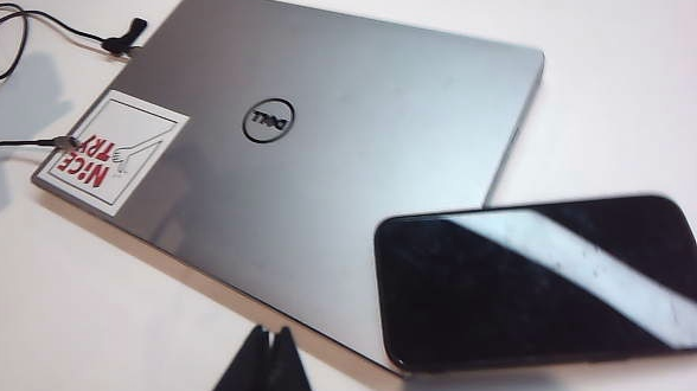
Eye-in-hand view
Which side of the fingers is the phone on, and how far over? 13.1 centimeters right
Ignoring left-right and up-down, how far ahead of the fingers along the gripper's pointing direction is the phone? 13.6 centimeters
Current distance from fingertips to the silver Dell laptop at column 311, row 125? 28.5 centimeters
